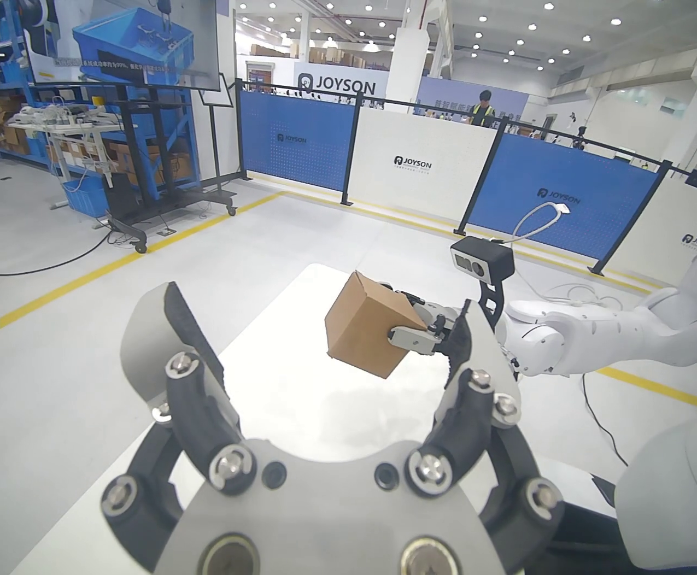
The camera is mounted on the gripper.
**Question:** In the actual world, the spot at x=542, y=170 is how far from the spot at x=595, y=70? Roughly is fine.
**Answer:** 3.9 m or so.

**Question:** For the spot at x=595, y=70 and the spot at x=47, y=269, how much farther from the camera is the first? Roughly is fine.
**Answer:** I'd say 2.8 m.

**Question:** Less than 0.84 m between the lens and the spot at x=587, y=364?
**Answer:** yes

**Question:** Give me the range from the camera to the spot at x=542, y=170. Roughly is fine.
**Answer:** 2.6 m, roughly.

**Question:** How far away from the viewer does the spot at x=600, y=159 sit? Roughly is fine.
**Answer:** Estimated at 2.4 m.

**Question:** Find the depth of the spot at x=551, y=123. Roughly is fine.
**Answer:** Approximately 4.3 m.

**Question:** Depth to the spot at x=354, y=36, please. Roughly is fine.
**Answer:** Somewhere near 4.9 m.

